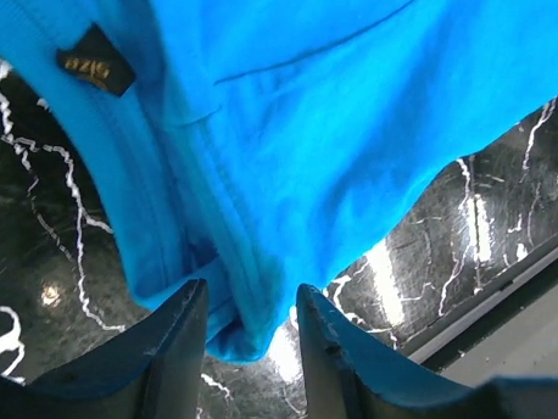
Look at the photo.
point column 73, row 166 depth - 13.8 cm
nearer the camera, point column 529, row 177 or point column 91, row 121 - point column 91, row 121
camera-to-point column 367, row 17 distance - 15.9 cm
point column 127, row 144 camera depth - 13.8 cm
